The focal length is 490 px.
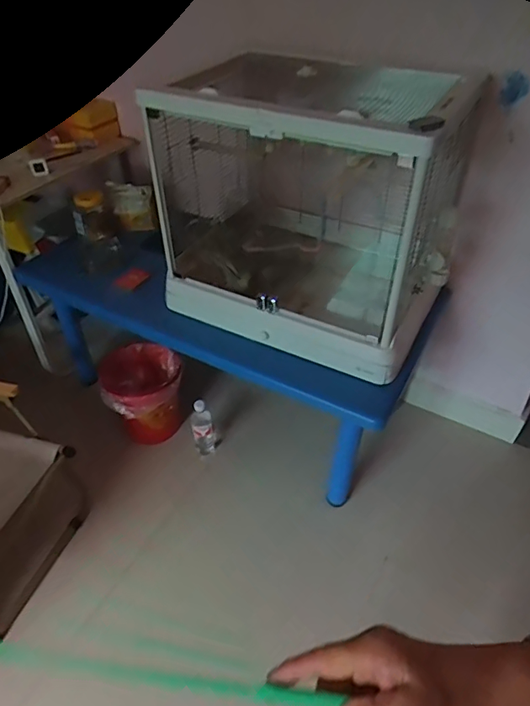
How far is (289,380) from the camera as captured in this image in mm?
1285

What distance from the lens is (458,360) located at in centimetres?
156.7

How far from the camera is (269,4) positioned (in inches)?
39.48

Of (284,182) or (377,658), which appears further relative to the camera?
(284,182)

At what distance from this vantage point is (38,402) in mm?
1709

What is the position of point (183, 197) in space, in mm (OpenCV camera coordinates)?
(-199, -380, 1210)

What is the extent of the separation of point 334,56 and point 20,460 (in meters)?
1.175

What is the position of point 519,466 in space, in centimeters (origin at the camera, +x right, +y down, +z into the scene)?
(87.0, 38.7, 168.6)

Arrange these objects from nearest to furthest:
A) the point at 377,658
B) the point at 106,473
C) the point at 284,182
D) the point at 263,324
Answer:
the point at 377,658 → the point at 263,324 → the point at 284,182 → the point at 106,473

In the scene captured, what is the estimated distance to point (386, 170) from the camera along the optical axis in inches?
45.64

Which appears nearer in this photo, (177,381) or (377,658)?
(377,658)

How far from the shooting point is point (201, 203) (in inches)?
48.70

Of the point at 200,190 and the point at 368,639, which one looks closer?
the point at 368,639

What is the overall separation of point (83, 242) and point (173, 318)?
14.50 inches

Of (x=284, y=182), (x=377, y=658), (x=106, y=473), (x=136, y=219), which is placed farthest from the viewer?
(x=106, y=473)

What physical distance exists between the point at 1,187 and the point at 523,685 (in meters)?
1.440

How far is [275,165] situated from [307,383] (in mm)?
592

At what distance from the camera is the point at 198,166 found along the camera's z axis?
117.0 cm

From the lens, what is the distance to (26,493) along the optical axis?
49.08 inches

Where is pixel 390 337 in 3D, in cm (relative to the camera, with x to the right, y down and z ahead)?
(27.0, -3.3, 105.9)

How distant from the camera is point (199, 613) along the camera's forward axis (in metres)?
1.685

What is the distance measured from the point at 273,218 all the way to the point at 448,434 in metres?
0.974

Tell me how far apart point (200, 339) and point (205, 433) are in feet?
1.130
